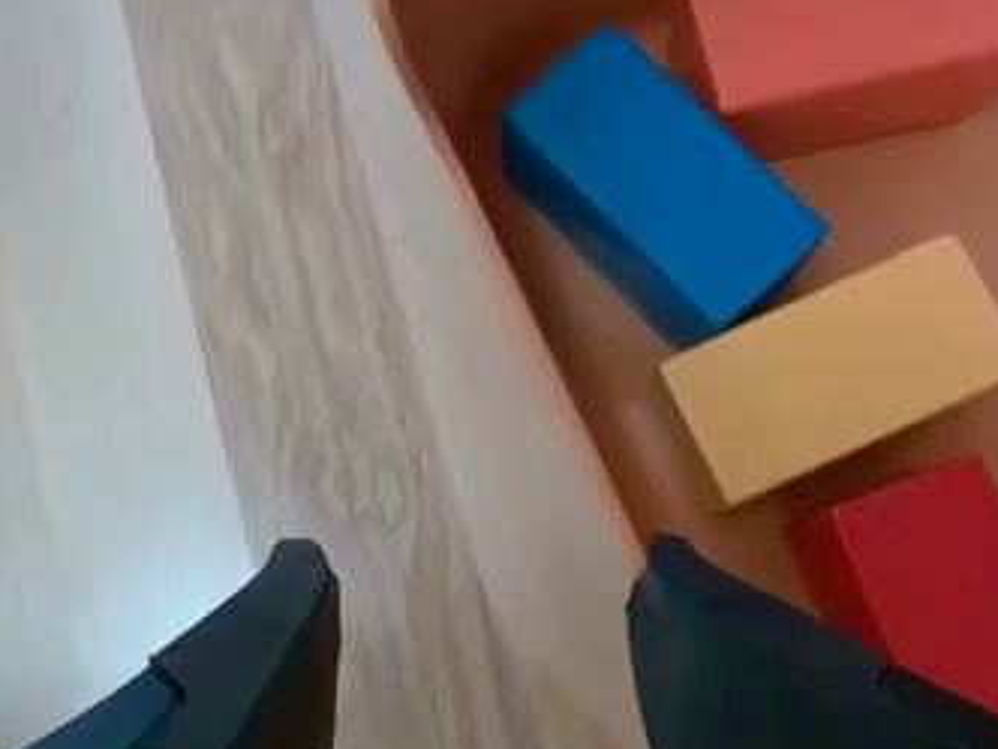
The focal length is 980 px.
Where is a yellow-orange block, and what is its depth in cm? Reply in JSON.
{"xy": [834, 371], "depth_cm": 17.5}
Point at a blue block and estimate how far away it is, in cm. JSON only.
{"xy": [677, 215], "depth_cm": 18.4}
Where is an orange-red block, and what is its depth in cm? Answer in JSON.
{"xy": [867, 40], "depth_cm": 18.6}
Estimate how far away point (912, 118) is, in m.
0.203
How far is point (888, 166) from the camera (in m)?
0.209
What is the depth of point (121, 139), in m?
0.234
